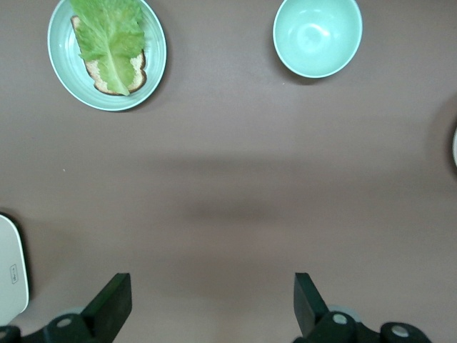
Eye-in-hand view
Question: For a straight-on approach to the green bowl @ (316, 32), what lateral and vertical repositioning does the gripper need first?
a. 6.0 inches right, 10.7 inches up
b. 6.0 inches left, 10.7 inches up
c. 6.0 inches right, 10.7 inches down
d. 6.0 inches left, 10.7 inches down
Answer: a.

Question: Determine the axial distance between the fingertips and the green bowl @ (316, 32).
a. 105.8 inches
b. 25.4 inches
c. 12.5 inches
d. 51.9 inches
Answer: c.

